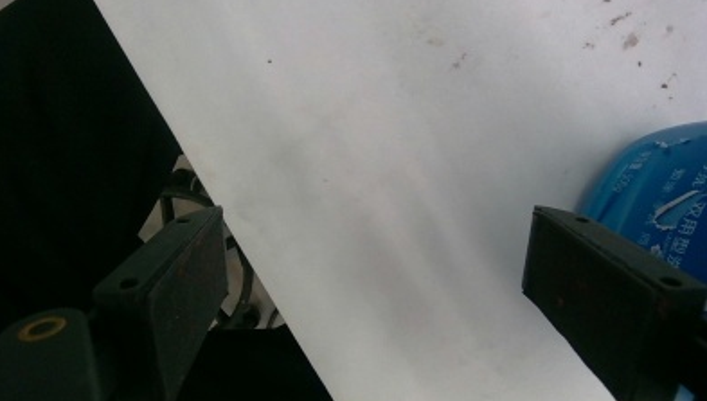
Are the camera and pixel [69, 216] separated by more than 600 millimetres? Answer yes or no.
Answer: no
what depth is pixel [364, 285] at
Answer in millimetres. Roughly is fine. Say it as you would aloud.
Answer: one hundred seventy-five millimetres
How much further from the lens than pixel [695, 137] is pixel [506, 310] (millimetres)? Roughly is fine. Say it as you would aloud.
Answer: forty-six millimetres
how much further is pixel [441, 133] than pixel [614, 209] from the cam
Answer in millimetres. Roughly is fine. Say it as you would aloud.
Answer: twenty-five millimetres
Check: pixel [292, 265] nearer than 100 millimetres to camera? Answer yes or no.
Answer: no
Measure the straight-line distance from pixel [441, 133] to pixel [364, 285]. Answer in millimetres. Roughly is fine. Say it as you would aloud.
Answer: seventy-four millimetres
